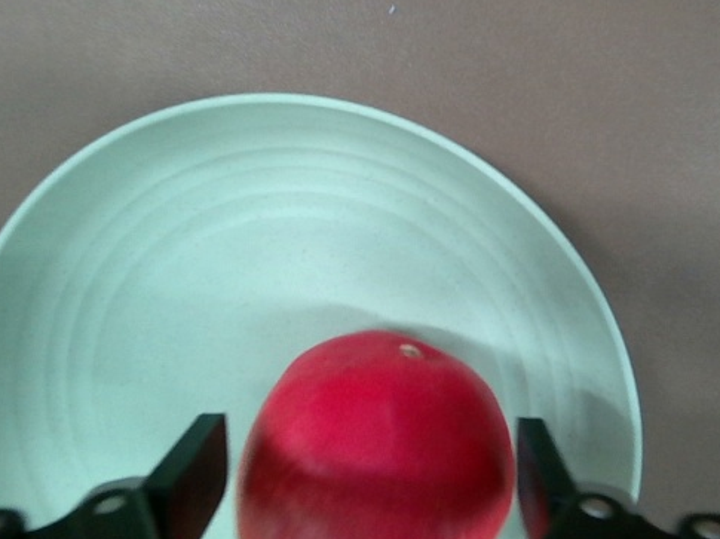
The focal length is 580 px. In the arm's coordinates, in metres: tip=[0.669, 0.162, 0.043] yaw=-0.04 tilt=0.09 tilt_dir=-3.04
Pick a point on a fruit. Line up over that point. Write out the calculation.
Fruit: pixel (377, 471)
Spot straight below the gripper: (375, 437)
Error right in the picture ≈ 0.006 m
Error up in the picture ≈ 0.009 m, ignoring height (the point only appears below the landing spot because of the viewpoint)
Picture right, in the arm's axes = (cos(yaw), sin(yaw)) = (cos(-0.04), sin(-0.04)) = (0.999, -0.040)
Picture up, in the arm's axes = (-sin(yaw), cos(yaw)) = (0.040, 0.999)
Move = error right × picture right + error up × picture up = 0.006 × (0.999, -0.040) + 0.009 × (0.040, 0.999) = (0.006, 0.009) m
Target = tip + move = (0.669, 0.162) + (0.006, 0.009) = (0.675, 0.171) m
Length of the move = √(0.006² + 0.009²) = 0.011 m
Lined up to begin with (within 0.02 m)? 0.011 < 0.02, so yes
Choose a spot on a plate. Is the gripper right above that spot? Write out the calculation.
Plate: pixel (233, 232)
Spot straight below the gripper: (375, 437)
Error right in the picture ≈ -0.055 m
Error up in the picture ≈ 0.054 m
Picture right, in the arm's axes = (cos(yaw), sin(yaw)) = (cos(-0.04), sin(-0.04)) = (0.999, -0.040)
Picture up, in the arm's axes = (-sin(yaw), cos(yaw)) = (0.040, 0.999)
Move = error right × picture right + error up × picture up = -0.055 × (0.999, -0.040) + 0.054 × (0.040, 0.999) = (-0.053, 0.056) m
Target = tip + move = (0.669, 0.162) + (-0.053, 0.056) = (0.616, 0.218) m
Length of the move = √((-0.053)² + 0.056²) = 0.077 m
Lined up (within 0.02 m)? 0.077 ≥ 0.02, so no
